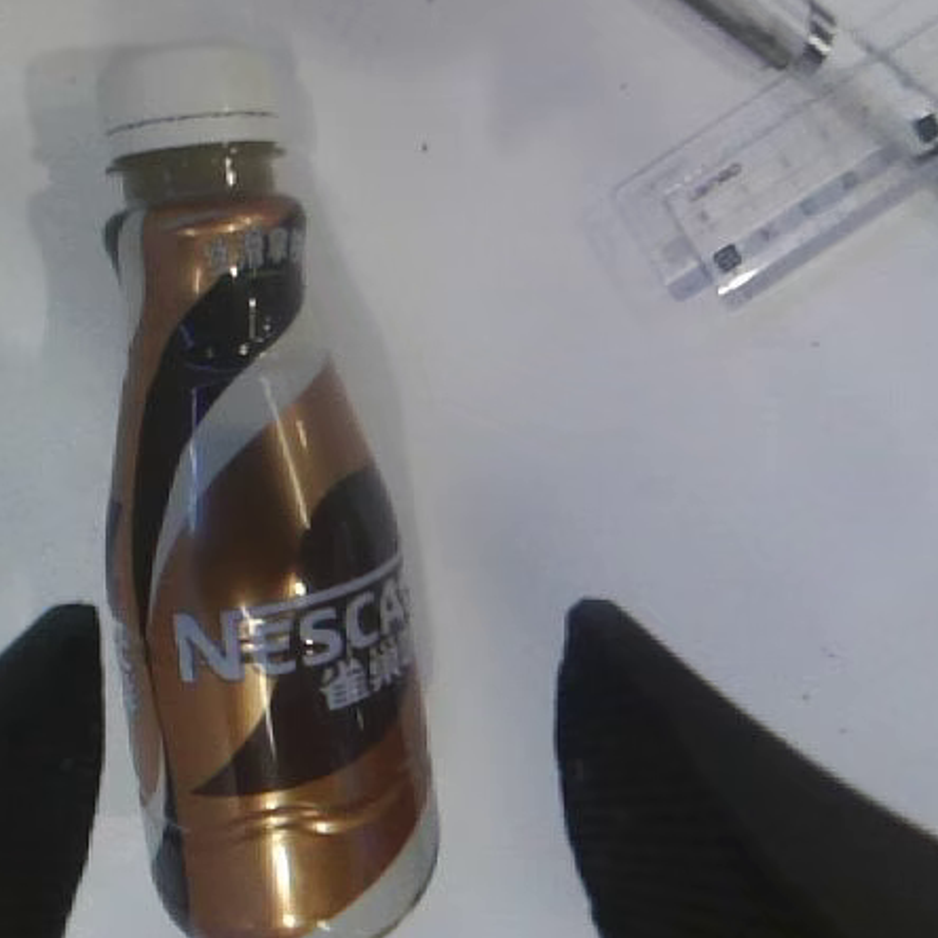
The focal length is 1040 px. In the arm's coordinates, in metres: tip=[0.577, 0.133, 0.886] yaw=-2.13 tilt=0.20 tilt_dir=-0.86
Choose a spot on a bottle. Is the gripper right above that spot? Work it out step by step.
Bottle: at (254, 552)
Going straight down, the gripper lands at: (309, 529)
Error right in the picture ≈ -0.010 m
Error up in the picture ≈ -0.004 m
Picture right, in the arm's axes = (cos(yaw), sin(yaw)) = (cos(-2.13), sin(-2.13)) = (-0.531, -0.848)
Picture up, in the arm's axes = (-sin(yaw), cos(yaw)) = (0.848, -0.531)
Move = error right × picture right + error up × picture up = -0.010 × (-0.531, -0.848) + (-0.004) × (0.848, -0.531) = (0.002, 0.011) m
Target = tip + move = (0.577, 0.133) + (0.002, 0.011) = (0.579, 0.144) m
Distance to move = √(0.002² + 0.011²) = 0.011 m
Lined up (within 0.02 m)? 0.011 < 0.02, so yes
